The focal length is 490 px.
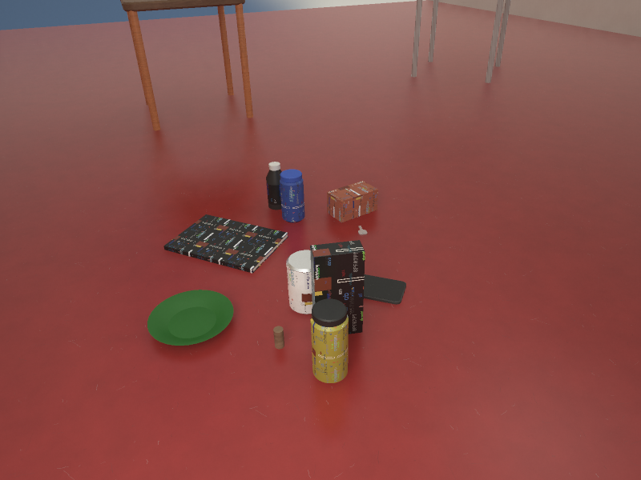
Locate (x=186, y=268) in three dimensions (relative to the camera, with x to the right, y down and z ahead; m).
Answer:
(-0.307, 0.065, 1.112)

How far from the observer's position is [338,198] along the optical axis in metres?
1.252

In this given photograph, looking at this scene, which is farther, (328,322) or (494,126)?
(494,126)

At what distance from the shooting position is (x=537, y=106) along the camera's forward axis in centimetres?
208.6

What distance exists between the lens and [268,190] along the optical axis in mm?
1321

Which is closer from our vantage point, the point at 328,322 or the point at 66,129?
the point at 328,322

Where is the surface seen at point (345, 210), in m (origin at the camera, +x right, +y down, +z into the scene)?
(0.065, -0.078, 1.261)

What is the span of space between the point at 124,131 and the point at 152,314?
122.4 cm

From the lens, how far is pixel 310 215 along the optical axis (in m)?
1.311

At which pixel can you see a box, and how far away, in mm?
[340,278], 842 mm

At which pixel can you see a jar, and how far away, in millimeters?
(329,340), 757 millimeters

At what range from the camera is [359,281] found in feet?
2.799

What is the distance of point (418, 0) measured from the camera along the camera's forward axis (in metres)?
2.380

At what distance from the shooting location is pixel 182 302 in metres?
0.990

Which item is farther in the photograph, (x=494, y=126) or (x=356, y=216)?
(x=494, y=126)

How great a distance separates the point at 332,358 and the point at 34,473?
45.7 centimetres

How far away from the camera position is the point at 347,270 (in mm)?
836

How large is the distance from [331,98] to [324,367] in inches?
67.56

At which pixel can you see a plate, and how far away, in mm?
(190, 318), 959 mm

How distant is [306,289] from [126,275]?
1.450 feet
